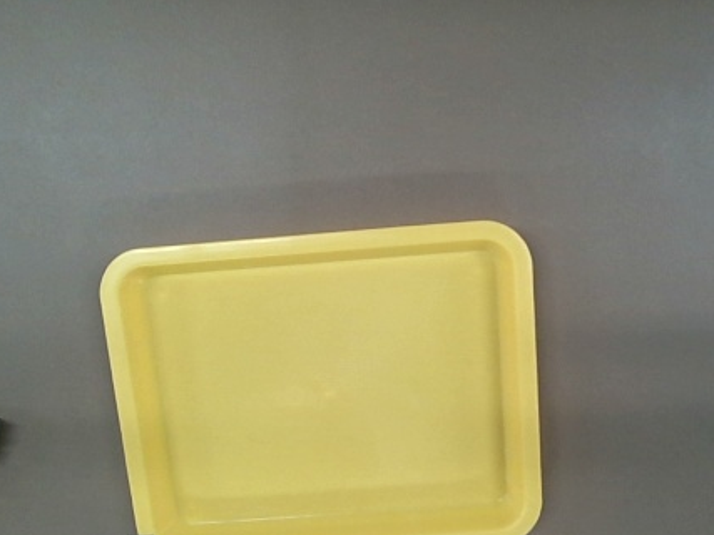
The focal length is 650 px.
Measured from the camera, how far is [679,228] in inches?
19.78

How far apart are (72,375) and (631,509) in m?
0.49

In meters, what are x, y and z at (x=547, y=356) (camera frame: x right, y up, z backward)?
(0.156, -0.073, -0.518)

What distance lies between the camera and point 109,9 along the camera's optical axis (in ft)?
1.71

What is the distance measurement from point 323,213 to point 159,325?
0.16 metres

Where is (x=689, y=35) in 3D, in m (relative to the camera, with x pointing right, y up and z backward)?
(0.254, 0.177, -0.491)

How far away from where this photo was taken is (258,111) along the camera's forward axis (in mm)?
519

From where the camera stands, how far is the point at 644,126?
0.50 metres

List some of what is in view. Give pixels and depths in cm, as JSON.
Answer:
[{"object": "yellow tray", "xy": [325, 393], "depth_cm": 53.3}]

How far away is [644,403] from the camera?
515mm

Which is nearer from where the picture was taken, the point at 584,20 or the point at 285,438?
the point at 584,20

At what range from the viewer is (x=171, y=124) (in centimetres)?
52.5

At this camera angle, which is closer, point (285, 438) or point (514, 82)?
point (514, 82)

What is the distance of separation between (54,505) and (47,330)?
0.15m

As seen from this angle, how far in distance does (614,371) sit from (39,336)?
47.7 centimetres

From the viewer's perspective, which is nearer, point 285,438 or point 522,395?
point 522,395

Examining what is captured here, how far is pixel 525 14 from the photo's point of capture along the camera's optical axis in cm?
49.9

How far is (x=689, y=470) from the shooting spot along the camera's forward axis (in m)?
0.52
